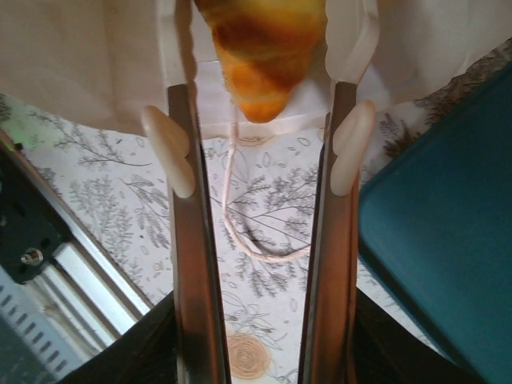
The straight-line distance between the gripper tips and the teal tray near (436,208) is 6 in.
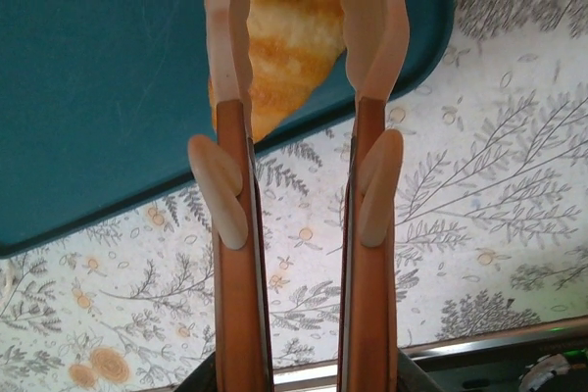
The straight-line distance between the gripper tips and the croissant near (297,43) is 5 in.
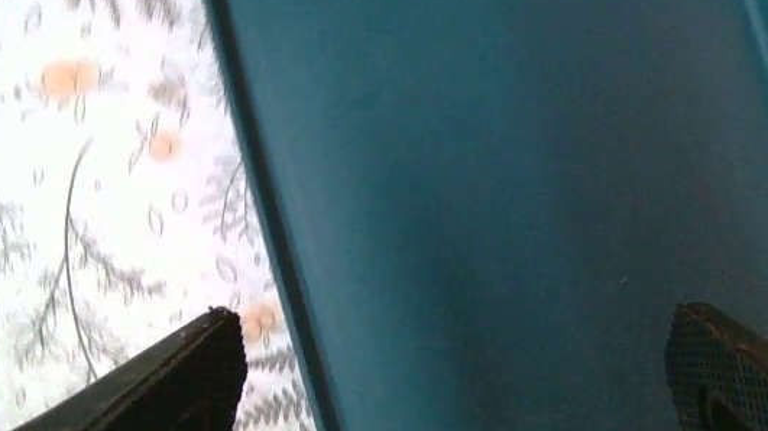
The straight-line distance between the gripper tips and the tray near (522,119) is 6 in.
